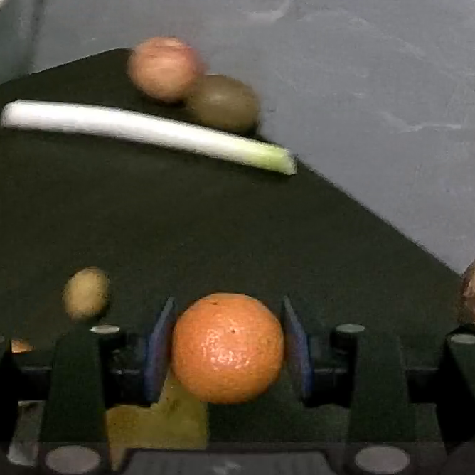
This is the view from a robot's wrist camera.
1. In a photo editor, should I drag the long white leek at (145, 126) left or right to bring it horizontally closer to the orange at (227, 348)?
right
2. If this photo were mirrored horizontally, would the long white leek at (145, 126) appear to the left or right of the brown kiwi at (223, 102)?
right
